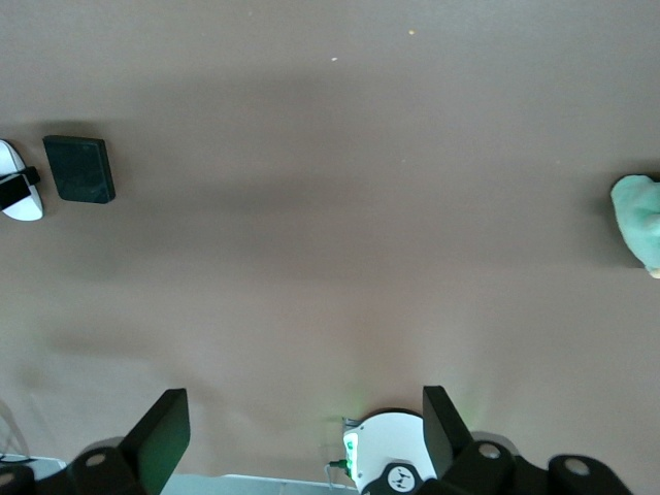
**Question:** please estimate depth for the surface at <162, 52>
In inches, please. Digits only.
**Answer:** 17.3

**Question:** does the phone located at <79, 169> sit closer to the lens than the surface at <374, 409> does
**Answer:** yep

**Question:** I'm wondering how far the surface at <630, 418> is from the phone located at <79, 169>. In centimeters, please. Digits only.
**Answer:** 88.7

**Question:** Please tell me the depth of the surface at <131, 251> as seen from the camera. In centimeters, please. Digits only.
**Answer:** 57.8

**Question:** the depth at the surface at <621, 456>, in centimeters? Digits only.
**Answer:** 67.3

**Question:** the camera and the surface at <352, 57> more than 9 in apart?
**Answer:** yep

